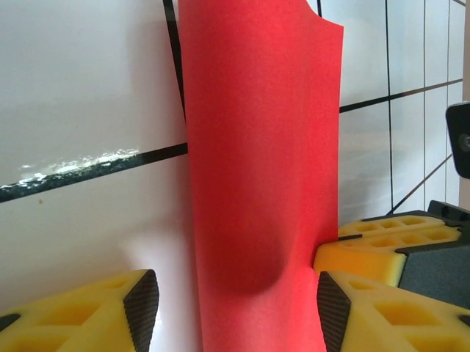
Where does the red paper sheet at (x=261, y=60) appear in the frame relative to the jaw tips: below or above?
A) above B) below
A) above
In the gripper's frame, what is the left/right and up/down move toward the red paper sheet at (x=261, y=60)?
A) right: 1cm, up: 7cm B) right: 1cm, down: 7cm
A) right: 1cm, up: 7cm
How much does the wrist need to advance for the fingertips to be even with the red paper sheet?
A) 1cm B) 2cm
B) 2cm
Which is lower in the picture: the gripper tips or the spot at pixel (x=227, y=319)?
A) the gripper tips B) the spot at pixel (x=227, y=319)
B) the spot at pixel (x=227, y=319)
